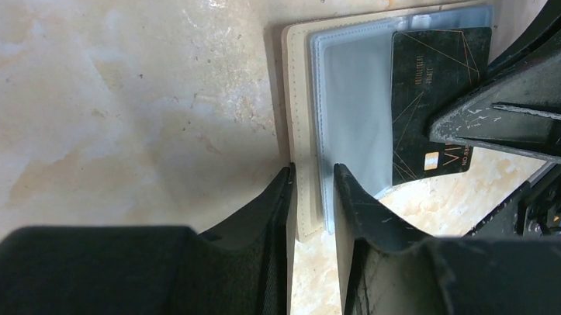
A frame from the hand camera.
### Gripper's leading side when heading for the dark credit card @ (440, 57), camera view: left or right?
right

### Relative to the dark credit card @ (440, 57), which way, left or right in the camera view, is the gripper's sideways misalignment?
left

